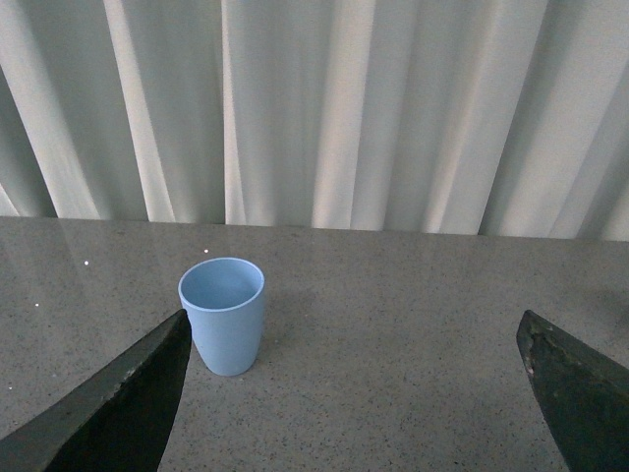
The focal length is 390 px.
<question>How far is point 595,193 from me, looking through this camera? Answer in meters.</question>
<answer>around 0.622 m</answer>
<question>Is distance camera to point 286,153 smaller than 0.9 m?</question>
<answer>yes</answer>
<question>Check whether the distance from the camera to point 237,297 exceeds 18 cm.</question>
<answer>yes</answer>
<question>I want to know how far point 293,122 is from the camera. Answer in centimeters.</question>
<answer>around 59.6 cm</answer>
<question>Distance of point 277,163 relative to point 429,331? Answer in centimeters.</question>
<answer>around 34.3 cm</answer>
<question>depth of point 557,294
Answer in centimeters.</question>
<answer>around 53.9 cm</answer>
